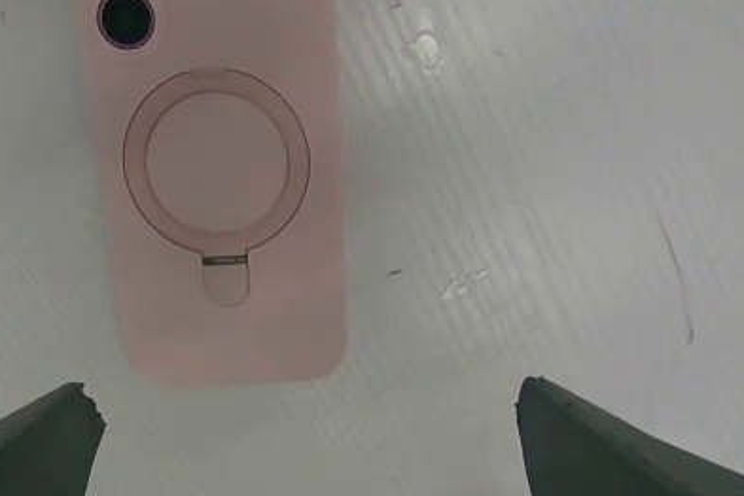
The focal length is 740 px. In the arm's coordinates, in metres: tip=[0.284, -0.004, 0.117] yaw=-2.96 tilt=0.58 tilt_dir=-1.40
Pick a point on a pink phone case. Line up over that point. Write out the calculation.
Pink phone case: at (216, 118)
Where the gripper would land: (308, 266)
Offset right in the image ≈ -0.029 m
Offset up in the image ≈ 0.049 m
Image right, in the arm's axes = (cos(yaw), sin(yaw)) = (cos(-2.96), sin(-2.96)) = (-0.984, -0.181)
Image up, in the arm's axes = (-sin(yaw), cos(yaw)) = (0.181, -0.984)
Move = offset right × image right + offset up × image up = -0.029 × (-0.984, -0.181) + 0.049 × (0.181, -0.984) = (0.037, -0.043) m
New position = tip + move = (0.284, -0.004) + (0.037, -0.043) = (0.321, -0.047) m
Distance to move = √(0.037² + (-0.043)²) = 0.057 m
Already lined up (within 0.02 m)? 0.057 ≥ 0.02, so no
